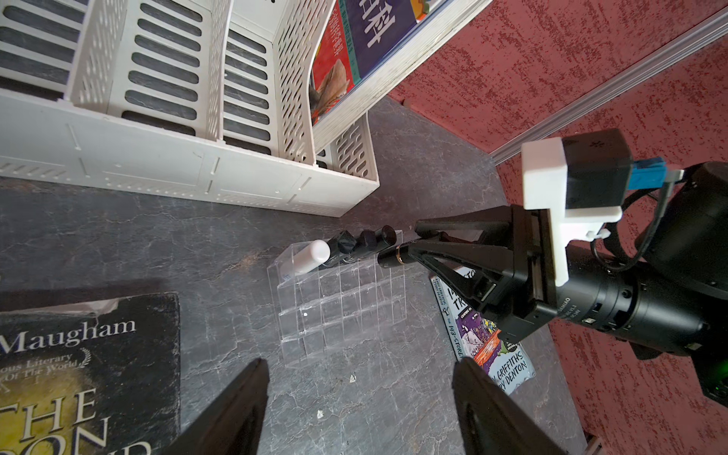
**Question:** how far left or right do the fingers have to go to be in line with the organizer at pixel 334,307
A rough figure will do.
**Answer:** Estimate: 3 cm to the left.

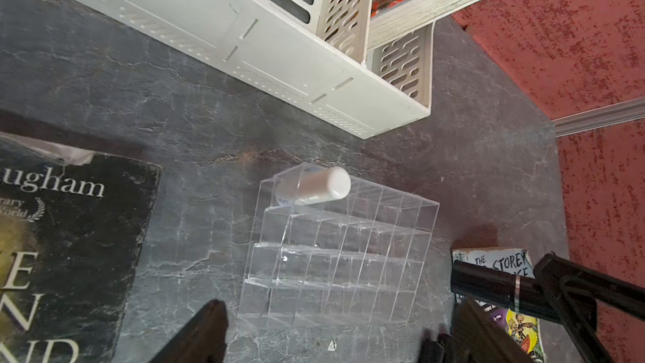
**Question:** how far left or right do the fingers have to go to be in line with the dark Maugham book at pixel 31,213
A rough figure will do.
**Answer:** Estimate: 15 cm to the left.

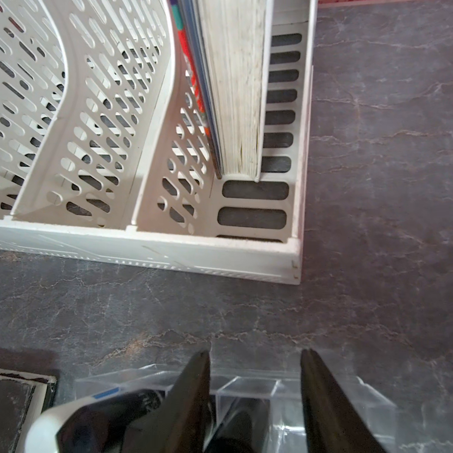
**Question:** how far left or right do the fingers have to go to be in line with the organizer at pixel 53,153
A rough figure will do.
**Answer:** Estimate: 13 cm to the left.

